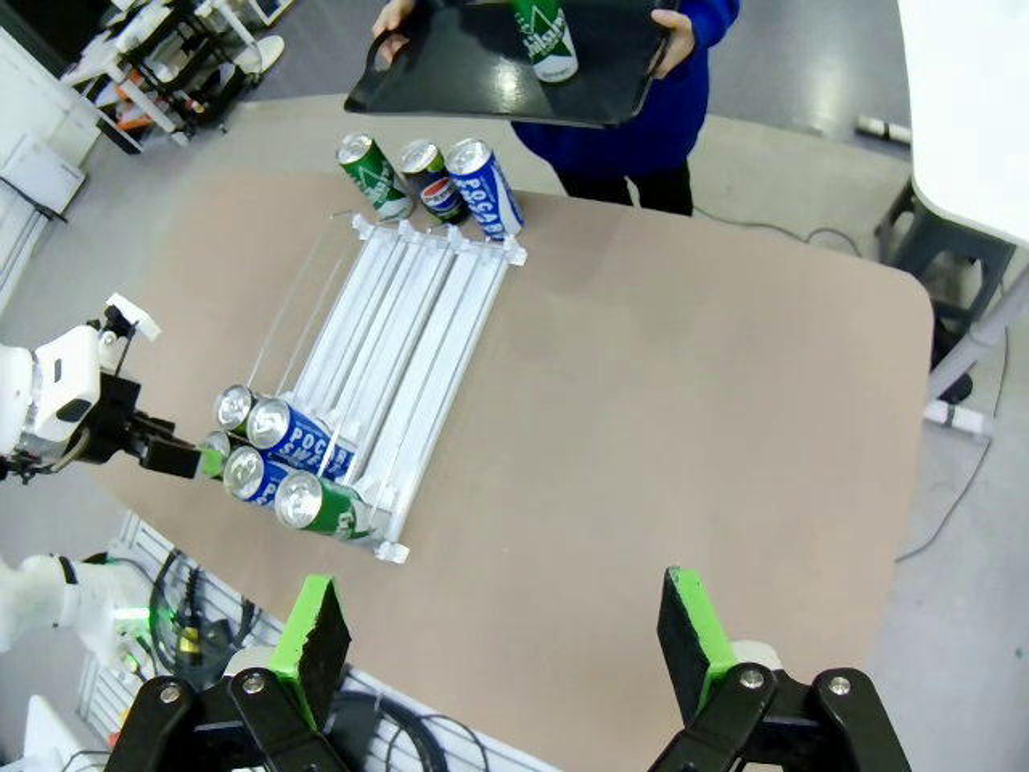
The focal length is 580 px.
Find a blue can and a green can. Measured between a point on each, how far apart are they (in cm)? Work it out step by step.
Blue can: pixel (286, 435), depth ≈ 52.0 cm
Green can: pixel (315, 505), depth ≈ 48.1 cm
Gap in the image plane ≈ 7.2 cm
Depth gap = 52.0 - 48.1 = 3.9 cm
Total distance = √(gap in the image plane² + depth gap²) = √(7.2² + 3.9²) = 8.2 cm
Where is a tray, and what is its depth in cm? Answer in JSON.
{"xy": [462, 65], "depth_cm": 65.2}
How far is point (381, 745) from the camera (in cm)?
66.7
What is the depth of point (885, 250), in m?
1.43
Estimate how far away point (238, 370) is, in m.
0.75
